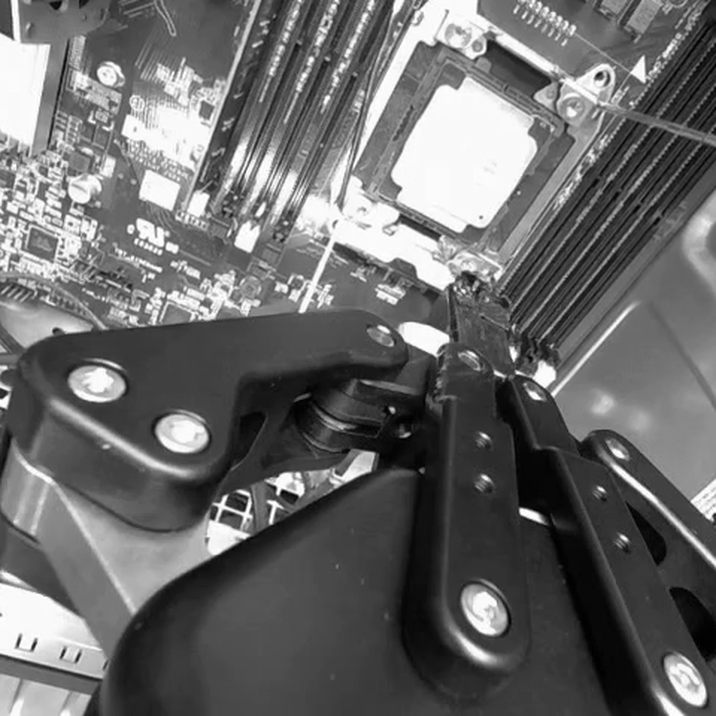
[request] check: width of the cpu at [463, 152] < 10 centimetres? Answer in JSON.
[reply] {"answer": true}
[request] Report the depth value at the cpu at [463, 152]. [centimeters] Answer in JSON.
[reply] {"answer_cm": 21.0}
